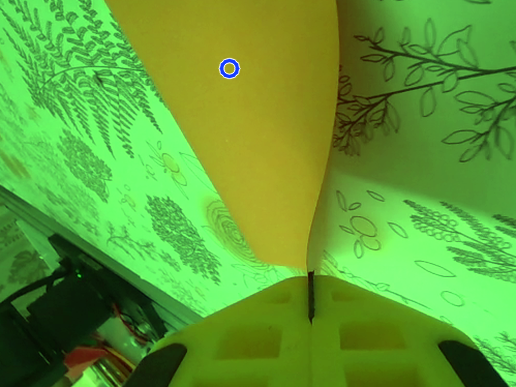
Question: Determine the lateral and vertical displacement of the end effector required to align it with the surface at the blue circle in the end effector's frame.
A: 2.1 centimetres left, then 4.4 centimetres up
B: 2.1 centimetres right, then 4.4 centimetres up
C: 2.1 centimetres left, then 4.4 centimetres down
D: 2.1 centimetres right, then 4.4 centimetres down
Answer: A

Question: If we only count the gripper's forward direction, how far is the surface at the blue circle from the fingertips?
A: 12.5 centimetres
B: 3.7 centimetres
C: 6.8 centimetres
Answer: B

